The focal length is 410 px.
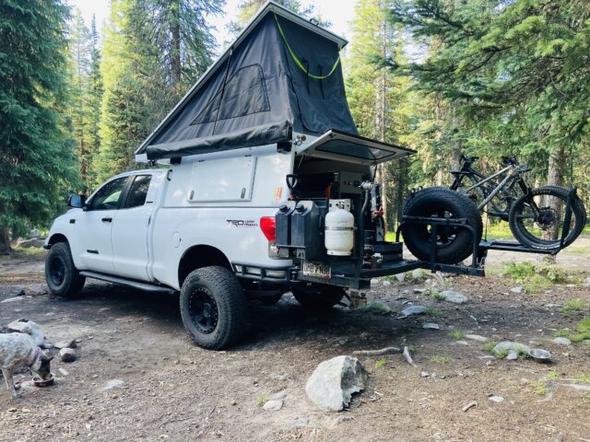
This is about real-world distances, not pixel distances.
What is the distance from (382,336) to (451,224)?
5.12 feet

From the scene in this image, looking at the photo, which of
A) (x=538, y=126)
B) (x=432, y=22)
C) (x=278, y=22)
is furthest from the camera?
(x=538, y=126)

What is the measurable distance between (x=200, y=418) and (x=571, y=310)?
5.60 metres

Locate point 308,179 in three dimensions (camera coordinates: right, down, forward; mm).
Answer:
(180, -565, 5551)

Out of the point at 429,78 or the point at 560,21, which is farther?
the point at 429,78

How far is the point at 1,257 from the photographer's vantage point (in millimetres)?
12492

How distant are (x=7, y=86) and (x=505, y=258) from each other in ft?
49.2

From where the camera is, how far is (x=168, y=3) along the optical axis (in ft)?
48.7

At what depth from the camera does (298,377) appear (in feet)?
12.7

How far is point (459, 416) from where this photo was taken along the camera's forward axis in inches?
119

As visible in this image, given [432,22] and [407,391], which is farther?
[432,22]

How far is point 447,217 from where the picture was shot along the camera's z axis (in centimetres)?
486

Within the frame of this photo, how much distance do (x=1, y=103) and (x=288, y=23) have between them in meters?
9.75

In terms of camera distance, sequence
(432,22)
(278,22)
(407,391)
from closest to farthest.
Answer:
(407,391)
(278,22)
(432,22)

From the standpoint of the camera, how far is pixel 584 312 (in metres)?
5.93

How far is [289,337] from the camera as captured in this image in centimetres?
509

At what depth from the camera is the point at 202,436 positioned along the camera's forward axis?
2.95 metres

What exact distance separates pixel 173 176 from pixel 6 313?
11.2 ft

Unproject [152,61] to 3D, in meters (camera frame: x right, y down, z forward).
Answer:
(-5.36, -6.02, 15.51)

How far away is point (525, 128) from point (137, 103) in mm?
16001

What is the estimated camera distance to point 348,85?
22031mm

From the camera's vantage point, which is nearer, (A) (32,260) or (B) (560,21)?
(B) (560,21)

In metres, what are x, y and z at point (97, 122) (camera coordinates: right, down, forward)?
(-13.93, -6.92, 29.03)
